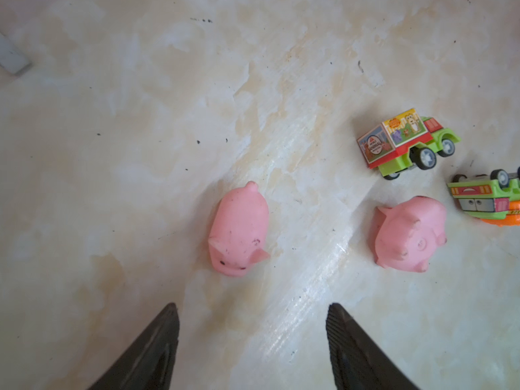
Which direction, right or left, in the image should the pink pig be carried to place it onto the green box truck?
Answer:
right
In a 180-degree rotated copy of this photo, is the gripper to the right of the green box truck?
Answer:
yes
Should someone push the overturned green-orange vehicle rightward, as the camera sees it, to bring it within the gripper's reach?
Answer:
no
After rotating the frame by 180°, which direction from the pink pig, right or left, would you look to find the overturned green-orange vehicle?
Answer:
left
